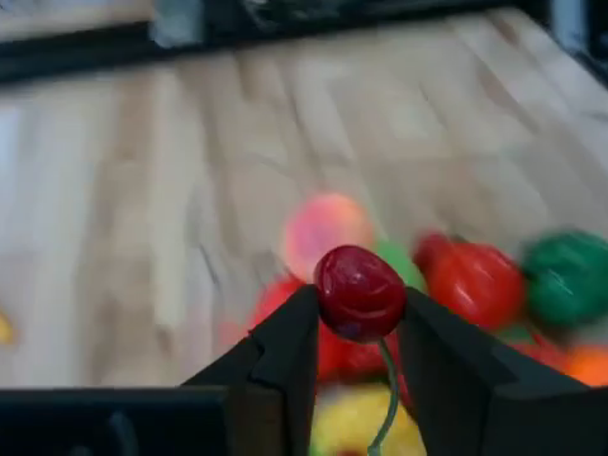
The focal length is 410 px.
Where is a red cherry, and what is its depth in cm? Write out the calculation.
Location: (357, 290)
Endpoints: (321, 258), (393, 330)
Apparent span = sqrt((393 - 321)^2 + (330 - 258)^2) = 102 px
True span: about 2.5 cm
Distance from the camera = focal length * true span / apparent span = 410 * 2.5 / 102 = 10.0 cm
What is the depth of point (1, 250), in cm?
31.7
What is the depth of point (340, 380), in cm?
23.0
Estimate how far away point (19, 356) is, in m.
0.267
